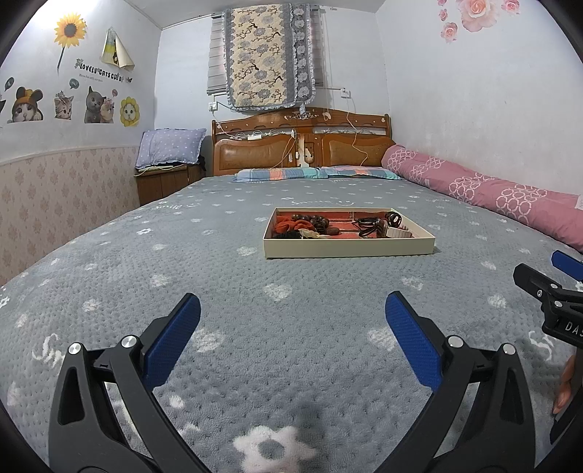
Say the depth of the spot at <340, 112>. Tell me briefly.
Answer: In camera coordinates, the spot at <340, 112> has a depth of 6.5 feet.
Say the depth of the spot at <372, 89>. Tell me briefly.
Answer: In camera coordinates, the spot at <372, 89> has a depth of 6.3 feet.
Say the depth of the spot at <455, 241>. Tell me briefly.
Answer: In camera coordinates, the spot at <455, 241> has a depth of 1.4 feet.
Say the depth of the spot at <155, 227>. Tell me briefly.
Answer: In camera coordinates, the spot at <155, 227> has a depth of 1.9 feet.
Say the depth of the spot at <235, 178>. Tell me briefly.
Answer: In camera coordinates, the spot at <235, 178> has a depth of 5.3 feet.
